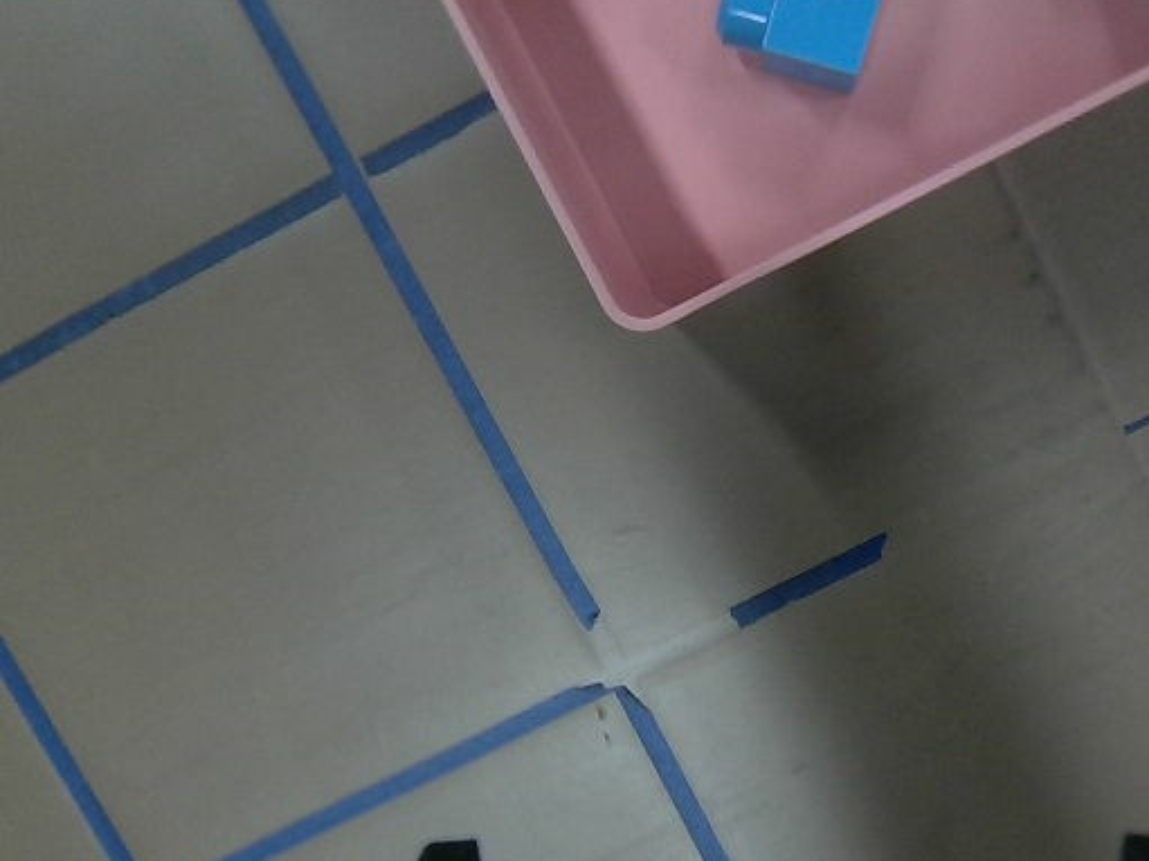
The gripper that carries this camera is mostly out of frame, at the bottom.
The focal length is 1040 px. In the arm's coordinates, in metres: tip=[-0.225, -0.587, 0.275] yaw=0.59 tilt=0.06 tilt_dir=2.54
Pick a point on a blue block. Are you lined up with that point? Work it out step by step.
Blue block: at (806, 12)
Going straight down, the gripper lands at: (774, 570)
Gap right in the picture ≈ 0.015 m
Gap up in the picture ≈ 0.215 m
Picture right, in the arm's axes = (cos(yaw), sin(yaw)) = (cos(0.59), sin(0.59)) = (0.831, 0.556)
Picture up, in the arm's axes = (-sin(yaw), cos(yaw)) = (-0.556, 0.831)
Move = gap right × picture right + gap up × picture up = 0.015 × (0.831, 0.556) + 0.215 × (-0.556, 0.831) = (-0.107, 0.187) m
Goal = tip + move = (-0.225, -0.587) + (-0.107, 0.187) = (-0.332, -0.400) m
Length of the move = √((-0.107)² + 0.187²) = 0.215 m
Lined up (within 0.02 m)? 0.215 ≥ 0.02, so no
